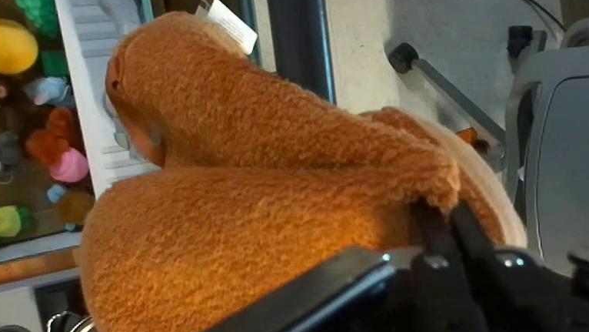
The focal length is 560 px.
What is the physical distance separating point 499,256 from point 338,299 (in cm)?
4.1

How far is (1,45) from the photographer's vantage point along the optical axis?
664 mm

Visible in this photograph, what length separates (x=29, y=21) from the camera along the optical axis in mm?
697

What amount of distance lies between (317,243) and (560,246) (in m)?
0.93

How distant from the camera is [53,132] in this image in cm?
69.7

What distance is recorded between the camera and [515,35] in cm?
160.3

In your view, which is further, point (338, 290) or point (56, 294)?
point (56, 294)

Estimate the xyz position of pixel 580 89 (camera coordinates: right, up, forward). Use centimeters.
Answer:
(49.3, 13.2, 92.9)

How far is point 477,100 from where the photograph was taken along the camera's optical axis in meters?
1.63

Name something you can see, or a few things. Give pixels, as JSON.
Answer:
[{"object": "towel", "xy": [250, 159]}]

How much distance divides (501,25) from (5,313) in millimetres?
1451

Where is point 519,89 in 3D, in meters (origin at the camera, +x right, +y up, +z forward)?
(0.442, 0.150, 1.072)

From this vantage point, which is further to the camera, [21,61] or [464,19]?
[464,19]

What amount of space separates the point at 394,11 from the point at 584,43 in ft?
1.78

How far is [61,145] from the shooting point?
69.5 cm

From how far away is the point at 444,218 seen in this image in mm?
147

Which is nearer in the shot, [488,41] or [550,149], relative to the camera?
[550,149]

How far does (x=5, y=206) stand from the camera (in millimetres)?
704
